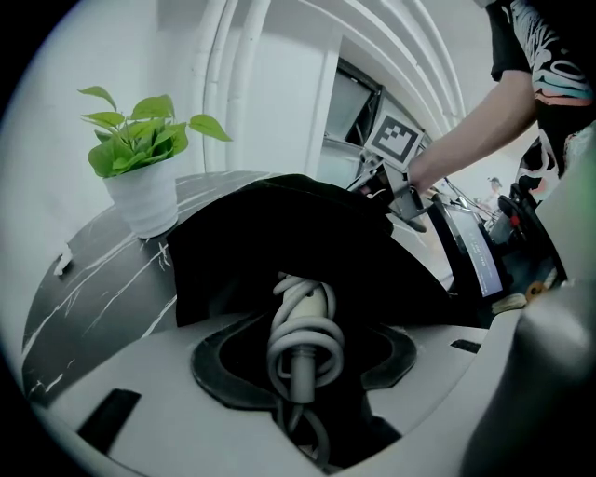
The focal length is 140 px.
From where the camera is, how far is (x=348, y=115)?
1.374 m

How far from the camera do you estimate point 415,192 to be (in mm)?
183

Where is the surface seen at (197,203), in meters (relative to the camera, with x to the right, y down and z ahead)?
(-0.206, -0.069, 0.241)

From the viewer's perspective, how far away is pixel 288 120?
0.752 metres

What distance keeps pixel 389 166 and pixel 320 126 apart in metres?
1.029

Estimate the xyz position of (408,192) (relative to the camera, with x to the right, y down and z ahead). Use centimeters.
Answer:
(16.3, -7.0, 17.9)

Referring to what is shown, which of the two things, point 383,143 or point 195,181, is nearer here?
point 383,143

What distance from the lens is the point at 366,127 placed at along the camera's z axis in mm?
1406

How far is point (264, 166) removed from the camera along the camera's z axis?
0.859 meters

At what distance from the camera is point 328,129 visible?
57.14 inches

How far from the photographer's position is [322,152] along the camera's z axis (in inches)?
53.56

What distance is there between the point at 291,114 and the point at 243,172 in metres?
0.639

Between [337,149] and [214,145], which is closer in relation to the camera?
[214,145]

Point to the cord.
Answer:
[303, 336]

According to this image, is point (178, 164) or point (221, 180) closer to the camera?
point (221, 180)

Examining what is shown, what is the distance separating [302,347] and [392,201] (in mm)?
231

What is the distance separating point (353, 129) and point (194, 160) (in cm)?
193.2

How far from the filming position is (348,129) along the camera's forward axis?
1.578m
